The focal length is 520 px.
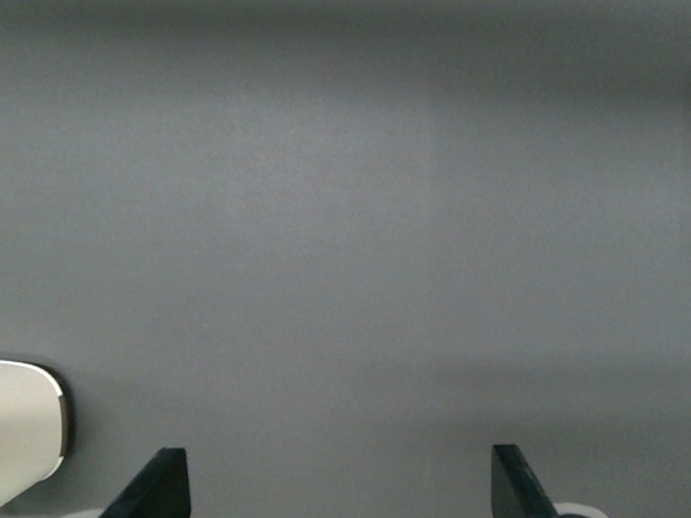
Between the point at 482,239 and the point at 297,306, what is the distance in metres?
0.214

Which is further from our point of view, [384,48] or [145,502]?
[384,48]

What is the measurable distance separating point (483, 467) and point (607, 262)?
26.3 cm

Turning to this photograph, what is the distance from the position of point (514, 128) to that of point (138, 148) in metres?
0.405

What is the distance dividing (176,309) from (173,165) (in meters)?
0.157

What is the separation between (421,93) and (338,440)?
0.389 m

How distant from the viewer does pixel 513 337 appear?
55.3cm

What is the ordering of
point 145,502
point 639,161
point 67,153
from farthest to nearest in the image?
point 67,153 → point 639,161 → point 145,502

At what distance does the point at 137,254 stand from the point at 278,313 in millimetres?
169

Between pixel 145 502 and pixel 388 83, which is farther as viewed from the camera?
pixel 388 83

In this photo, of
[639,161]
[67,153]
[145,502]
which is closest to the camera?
[145,502]

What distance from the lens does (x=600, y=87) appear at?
1.757 feet

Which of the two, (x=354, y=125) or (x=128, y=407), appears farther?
(x=128, y=407)

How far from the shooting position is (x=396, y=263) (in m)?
0.562

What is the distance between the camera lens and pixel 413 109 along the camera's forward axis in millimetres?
554

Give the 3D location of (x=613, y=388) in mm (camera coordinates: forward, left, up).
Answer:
(545, -294, -142)

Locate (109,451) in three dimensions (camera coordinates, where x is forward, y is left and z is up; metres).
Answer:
(0.600, 0.271, -0.222)

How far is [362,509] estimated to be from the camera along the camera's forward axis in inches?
22.66

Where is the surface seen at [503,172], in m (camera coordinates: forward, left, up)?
(0.548, -0.168, 0.092)

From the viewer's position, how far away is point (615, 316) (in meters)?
0.542

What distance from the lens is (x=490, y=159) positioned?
0.549 m

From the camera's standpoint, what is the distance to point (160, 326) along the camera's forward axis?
0.589 meters

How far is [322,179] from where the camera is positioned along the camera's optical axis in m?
0.566
